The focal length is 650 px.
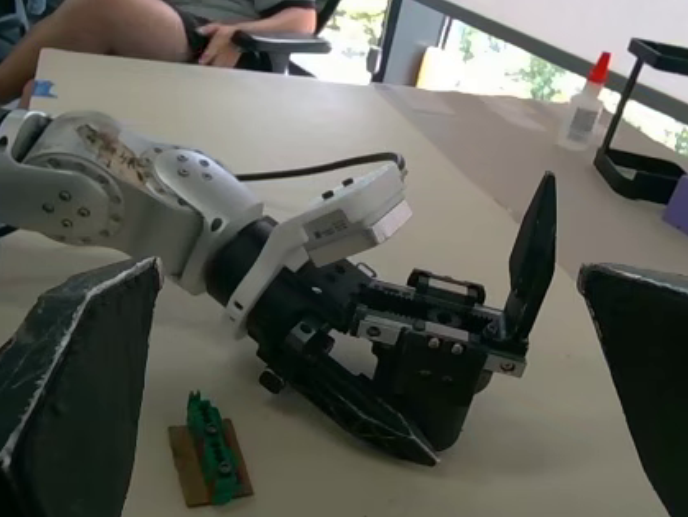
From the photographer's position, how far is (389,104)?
773mm

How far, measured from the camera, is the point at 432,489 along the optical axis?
0.945 feet

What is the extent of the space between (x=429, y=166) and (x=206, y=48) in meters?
0.715

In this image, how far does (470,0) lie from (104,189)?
1.307 m

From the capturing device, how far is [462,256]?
0.474 meters

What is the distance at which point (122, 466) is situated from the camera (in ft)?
0.279

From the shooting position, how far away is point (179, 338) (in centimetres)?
33.4

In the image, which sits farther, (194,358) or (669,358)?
(194,358)

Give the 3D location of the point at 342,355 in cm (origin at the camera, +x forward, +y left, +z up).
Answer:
(34.8, 0.0, -5.1)

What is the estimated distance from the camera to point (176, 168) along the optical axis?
308 millimetres

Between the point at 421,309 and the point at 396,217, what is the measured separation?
0.042 metres

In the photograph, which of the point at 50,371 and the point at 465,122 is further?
the point at 465,122

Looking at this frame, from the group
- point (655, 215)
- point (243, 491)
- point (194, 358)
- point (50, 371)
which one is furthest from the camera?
point (655, 215)

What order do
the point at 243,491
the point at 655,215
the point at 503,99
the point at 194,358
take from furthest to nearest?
1. the point at 503,99
2. the point at 655,215
3. the point at 194,358
4. the point at 243,491

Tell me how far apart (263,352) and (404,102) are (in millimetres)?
547

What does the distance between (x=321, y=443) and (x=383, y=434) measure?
0.028 meters

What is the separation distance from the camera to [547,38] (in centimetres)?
122.0

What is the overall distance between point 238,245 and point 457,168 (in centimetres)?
37.4

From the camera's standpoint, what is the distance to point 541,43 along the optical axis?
1209 millimetres

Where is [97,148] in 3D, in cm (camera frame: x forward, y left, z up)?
(30.0, 11.6, 5.2)

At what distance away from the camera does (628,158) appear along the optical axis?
28.81 inches

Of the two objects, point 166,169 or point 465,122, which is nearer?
point 166,169

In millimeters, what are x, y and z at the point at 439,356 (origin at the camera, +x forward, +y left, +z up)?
(282, -41, -42)
